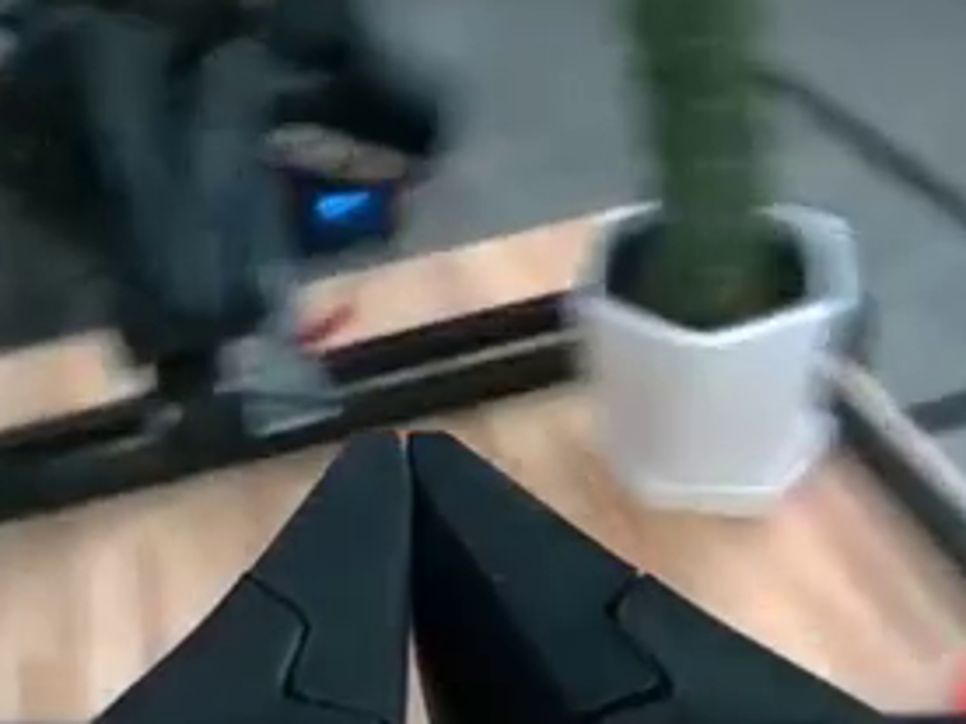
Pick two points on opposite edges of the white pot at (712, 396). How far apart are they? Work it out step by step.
True size ~ 12.2 cm
Opposite edges: (586, 360), (827, 360)
Size in the image = 827 - 586 = 241 px
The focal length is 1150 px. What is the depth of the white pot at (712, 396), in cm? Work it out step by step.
Depth = focal length * true size / size in the image = 1150 * 12.2 / 241 = 58.2 cm
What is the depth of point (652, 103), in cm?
55.4
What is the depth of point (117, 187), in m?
0.269
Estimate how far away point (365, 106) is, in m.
0.323
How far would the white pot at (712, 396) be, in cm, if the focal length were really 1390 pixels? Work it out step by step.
Depth = focal length * true size / size in the image = 1390 * 12.2 / 241 = 70.4 cm
